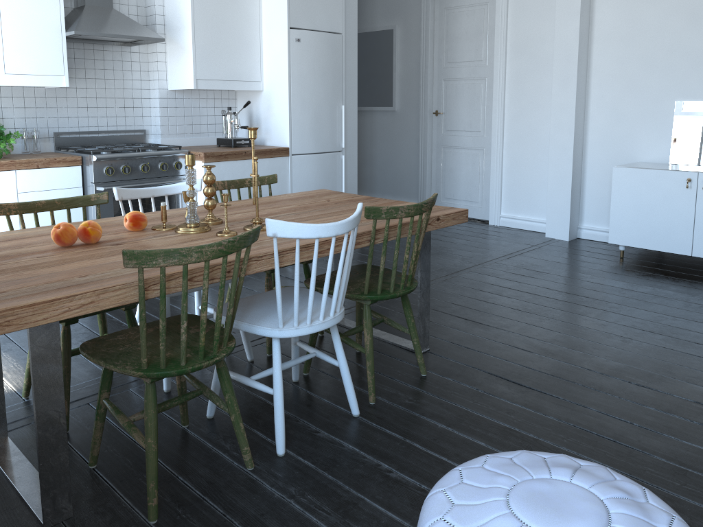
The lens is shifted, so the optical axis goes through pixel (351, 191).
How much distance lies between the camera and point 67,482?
5.81 ft

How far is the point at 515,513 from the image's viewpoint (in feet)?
4.04

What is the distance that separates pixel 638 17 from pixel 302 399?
428 cm

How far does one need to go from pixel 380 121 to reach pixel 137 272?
5516mm

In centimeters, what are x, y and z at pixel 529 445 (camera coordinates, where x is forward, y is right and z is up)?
(216, 64, -91)

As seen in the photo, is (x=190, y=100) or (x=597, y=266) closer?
(x=597, y=266)

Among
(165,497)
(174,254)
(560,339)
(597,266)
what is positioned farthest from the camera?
(597,266)

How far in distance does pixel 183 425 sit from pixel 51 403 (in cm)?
67

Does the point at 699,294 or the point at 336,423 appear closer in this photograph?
the point at 336,423

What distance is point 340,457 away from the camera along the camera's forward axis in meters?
2.09

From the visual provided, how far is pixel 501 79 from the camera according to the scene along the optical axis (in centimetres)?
593

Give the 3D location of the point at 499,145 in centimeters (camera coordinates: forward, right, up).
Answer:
(602, 147, 45)

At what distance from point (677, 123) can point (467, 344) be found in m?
3.01

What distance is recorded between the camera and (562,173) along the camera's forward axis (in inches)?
213

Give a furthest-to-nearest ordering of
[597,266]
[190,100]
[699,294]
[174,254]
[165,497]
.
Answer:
[190,100], [597,266], [699,294], [165,497], [174,254]

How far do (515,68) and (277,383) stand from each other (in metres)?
4.55

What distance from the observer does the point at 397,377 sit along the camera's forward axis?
107 inches

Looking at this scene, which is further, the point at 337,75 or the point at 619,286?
the point at 337,75

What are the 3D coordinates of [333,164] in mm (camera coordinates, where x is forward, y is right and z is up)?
(5164, -155, 232)

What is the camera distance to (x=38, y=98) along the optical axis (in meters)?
4.24

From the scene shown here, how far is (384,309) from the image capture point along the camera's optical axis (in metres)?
3.62

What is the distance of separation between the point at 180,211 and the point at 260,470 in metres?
1.28

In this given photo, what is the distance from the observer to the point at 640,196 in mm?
4605
